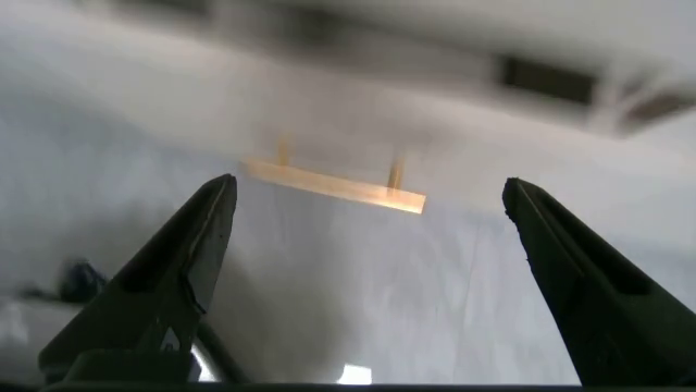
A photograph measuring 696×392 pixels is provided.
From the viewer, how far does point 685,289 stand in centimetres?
68.3

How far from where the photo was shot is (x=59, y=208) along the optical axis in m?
0.66

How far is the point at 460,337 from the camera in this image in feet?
2.26

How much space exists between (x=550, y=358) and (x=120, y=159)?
2.971 feet

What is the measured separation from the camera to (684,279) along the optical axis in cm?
67.1

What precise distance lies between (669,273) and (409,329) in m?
0.50

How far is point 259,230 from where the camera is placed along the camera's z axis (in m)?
0.67

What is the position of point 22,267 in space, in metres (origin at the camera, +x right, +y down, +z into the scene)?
(-0.608, 0.135, 0.660)

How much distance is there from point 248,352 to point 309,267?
7.99 inches

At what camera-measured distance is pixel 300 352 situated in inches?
26.84

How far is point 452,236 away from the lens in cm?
65.7

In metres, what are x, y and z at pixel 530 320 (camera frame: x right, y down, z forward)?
(0.355, 0.243, 0.684)

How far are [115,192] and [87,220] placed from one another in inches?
3.28

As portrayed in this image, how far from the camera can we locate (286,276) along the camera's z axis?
683 mm

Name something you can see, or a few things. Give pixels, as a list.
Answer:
- gold drawer handle [331, 185]
